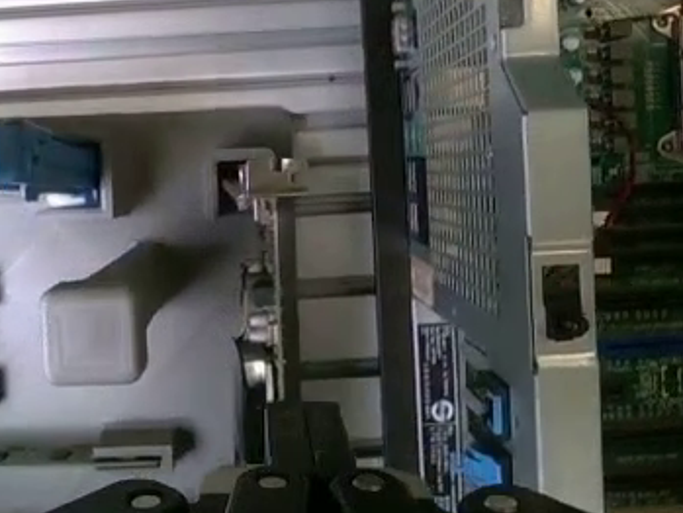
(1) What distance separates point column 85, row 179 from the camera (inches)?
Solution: The depth is 11.6 inches.
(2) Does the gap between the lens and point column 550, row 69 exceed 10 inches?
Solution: No.
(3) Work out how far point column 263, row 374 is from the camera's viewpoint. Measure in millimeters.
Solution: 291 millimeters or so.
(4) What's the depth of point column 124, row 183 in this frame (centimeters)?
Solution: Around 33.6 centimeters.
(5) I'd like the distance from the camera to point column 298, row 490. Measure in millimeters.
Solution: It's roughly 109 millimeters from the lens.
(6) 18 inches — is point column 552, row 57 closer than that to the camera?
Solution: Yes.
